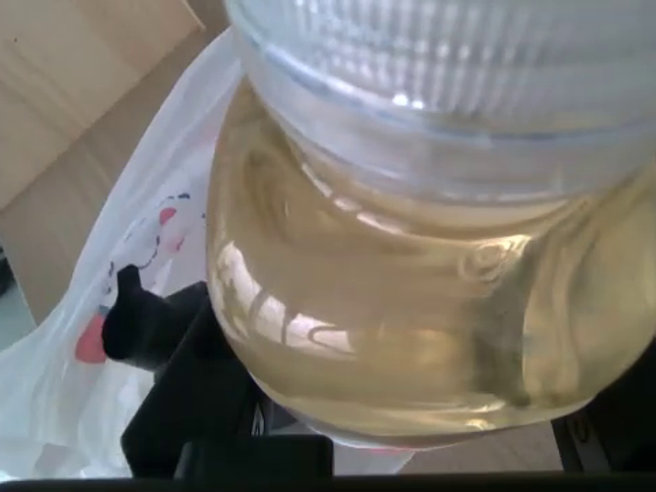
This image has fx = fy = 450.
the surface at (x=196, y=133) distance from viewpoint ... 25.7 centimetres
nearest pick (the surface at (x=60, y=280), the surface at (x=8, y=151)) ... The surface at (x=60, y=280)
the surface at (x=29, y=161) z-depth ... 51.8 centimetres
depth at the surface at (x=79, y=81) ... 50.1 centimetres
the surface at (x=182, y=153)-the surface at (x=33, y=448) closer to camera ... The surface at (x=33, y=448)
